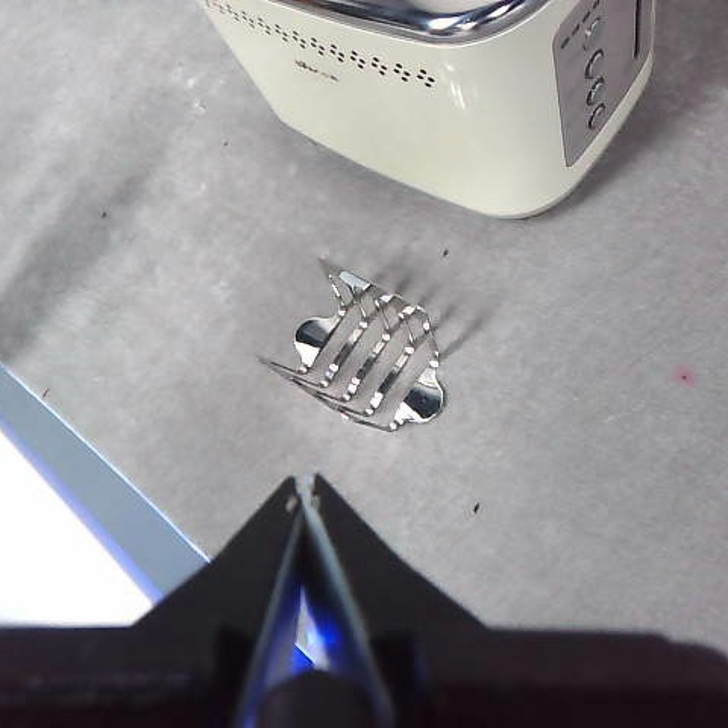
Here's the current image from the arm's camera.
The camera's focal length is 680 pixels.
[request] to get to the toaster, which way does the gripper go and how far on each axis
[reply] 0.083 m right, 0.068 m up and 0.235 m forward
